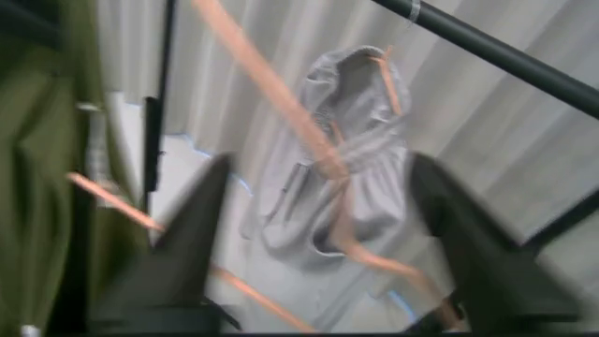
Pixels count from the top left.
Could you estimate how far the spot at pixel (498,109) is from the camera? In millimetres, please. A rough figure will do. Tell me briefly.
Answer: Looks like 875 mm.
Could you estimate how far the spot at pixel (184,150) is from the camera? In millimetres, please. A rough figure will do. Tell me briefly.
Answer: Looks like 1672 mm.
Could you estimate how far the spot at pixel (291,139) is from the camera? In millimetres, please. A rough figure will do. Tell me briefly.
Answer: Looks like 650 mm.
Could you estimate how far the spot at pixel (308,278) is from the camera? In millimetres, please. A rough figure will do. Tell me briefly.
Answer: Looks like 455 mm.
Could you estimate how far the spot at pixel (505,52) is from the camera? In millimetres, please. A rough figure will do. Tell me briefly.
Answer: Looks like 352 mm.
Could you estimate how far the spot at pixel (485,194) is from the camera? In millimetres, please. A rough figure will do. Tell me briefly.
Answer: Looks like 979 mm.
How far is the spot at pixel (187,109) from me, looking through this camera? In millimetres, please. A rough figure will do. Tell me briefly.
Answer: It's roughly 1606 mm from the lens.
